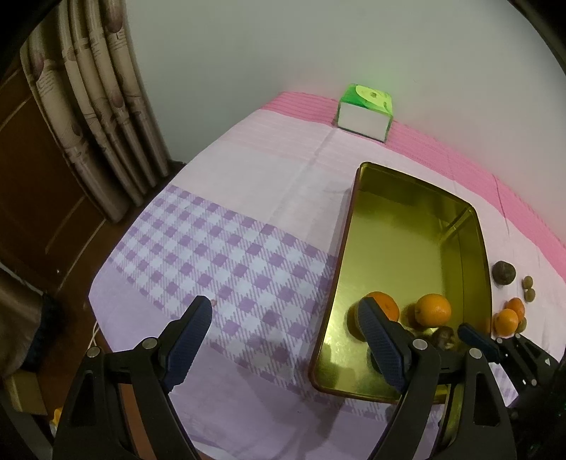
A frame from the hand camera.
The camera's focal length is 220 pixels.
Depth estimate for the spot at pixel (107, 294), please. Round it.
19 centimetres from the camera.
I want to know how far the spot at pixel (366, 261) is from the spot at pixel (160, 223). Round it.
It comes to 24 centimetres.
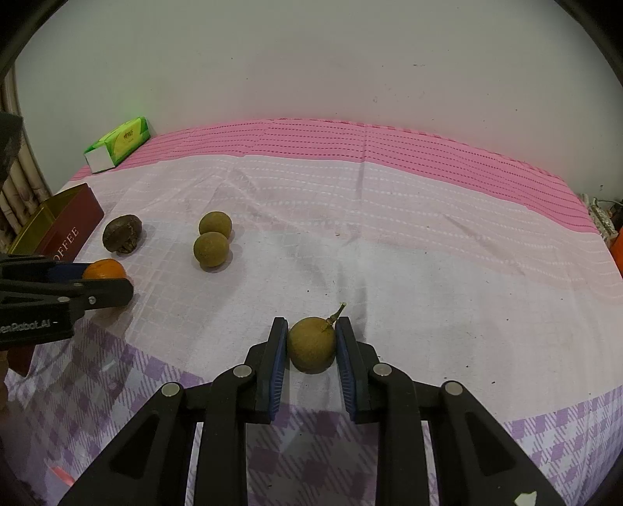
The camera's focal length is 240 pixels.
Depth estimate for the spot at pixel (327, 454), please. Round it.
8 centimetres from the camera.
I want to know how far the spot at pixel (327, 454) is from the spot at pixel (221, 391). Round it.
It comes to 6 centimetres.
